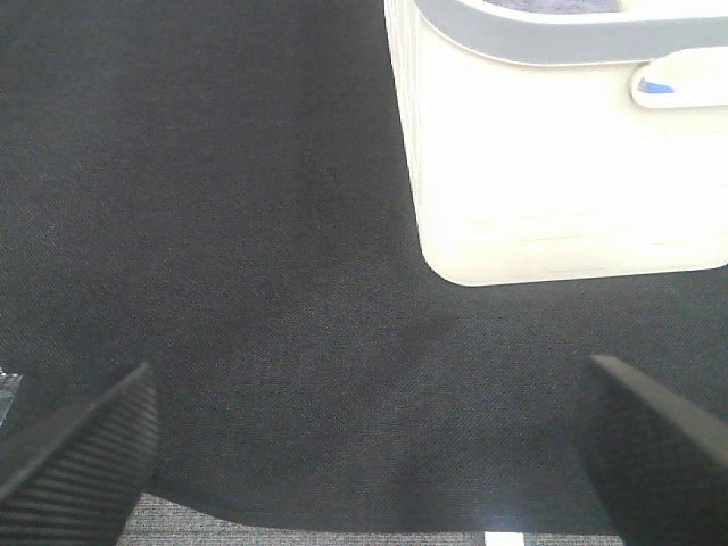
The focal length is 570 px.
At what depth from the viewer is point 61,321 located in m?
0.359

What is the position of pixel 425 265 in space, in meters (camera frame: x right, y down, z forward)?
(0.041, 0.008, 0.381)

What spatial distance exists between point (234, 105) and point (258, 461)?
0.284m

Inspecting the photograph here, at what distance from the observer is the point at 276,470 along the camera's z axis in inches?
12.23

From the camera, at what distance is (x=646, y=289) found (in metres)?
0.370

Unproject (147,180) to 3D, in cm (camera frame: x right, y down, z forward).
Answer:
(-16.0, -5.4, 42.2)

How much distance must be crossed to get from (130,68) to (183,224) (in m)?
0.179

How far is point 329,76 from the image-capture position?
48.6 centimetres

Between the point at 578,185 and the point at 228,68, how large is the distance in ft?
1.092

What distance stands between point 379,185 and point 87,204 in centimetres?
21.0

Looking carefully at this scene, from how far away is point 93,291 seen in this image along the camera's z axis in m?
0.371

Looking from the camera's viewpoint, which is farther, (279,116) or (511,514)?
(279,116)

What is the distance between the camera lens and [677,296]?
0.366 meters

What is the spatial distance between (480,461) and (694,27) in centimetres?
23.0

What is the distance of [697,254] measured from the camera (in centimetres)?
34.6

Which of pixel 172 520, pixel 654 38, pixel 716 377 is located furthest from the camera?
pixel 716 377

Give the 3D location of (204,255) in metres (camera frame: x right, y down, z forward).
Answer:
(-0.108, 0.001, 0.386)

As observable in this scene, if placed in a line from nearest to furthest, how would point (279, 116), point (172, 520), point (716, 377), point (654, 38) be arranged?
point (654, 38)
point (172, 520)
point (716, 377)
point (279, 116)

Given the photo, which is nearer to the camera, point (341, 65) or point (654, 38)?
point (654, 38)

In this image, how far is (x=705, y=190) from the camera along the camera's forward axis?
0.284 meters

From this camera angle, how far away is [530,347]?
35.0cm

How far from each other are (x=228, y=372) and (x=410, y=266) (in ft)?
0.441

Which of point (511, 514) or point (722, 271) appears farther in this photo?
point (722, 271)
